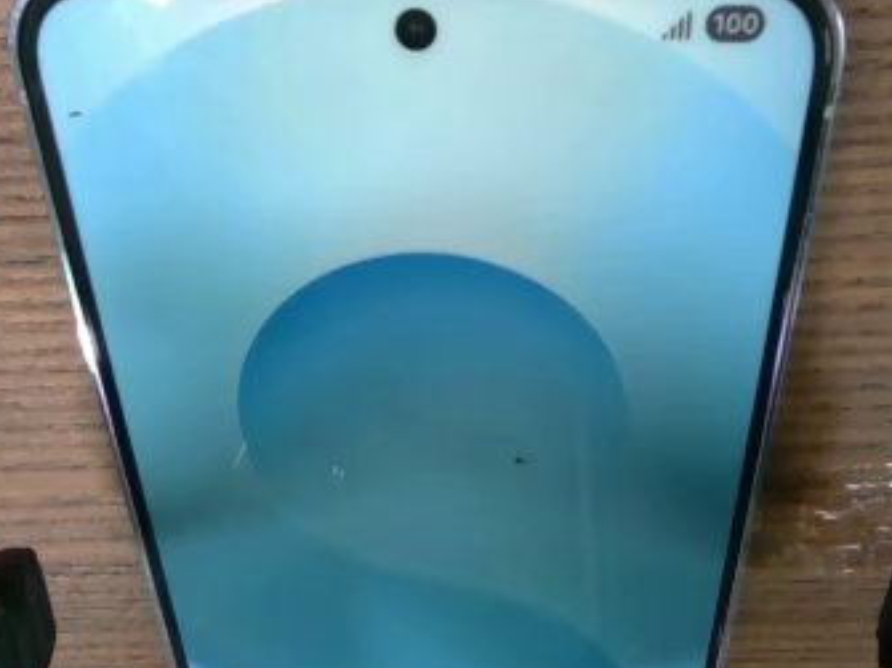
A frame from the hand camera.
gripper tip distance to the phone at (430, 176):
1.9 in
